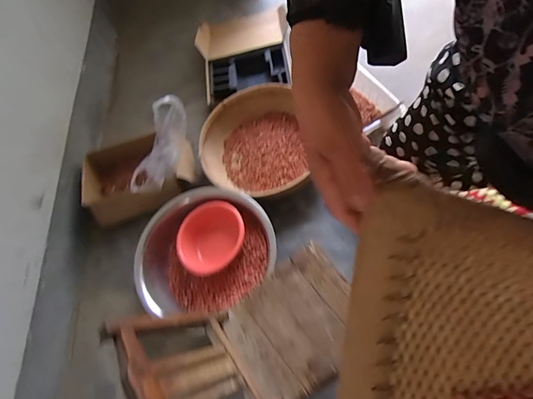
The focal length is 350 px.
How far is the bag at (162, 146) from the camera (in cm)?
122.5
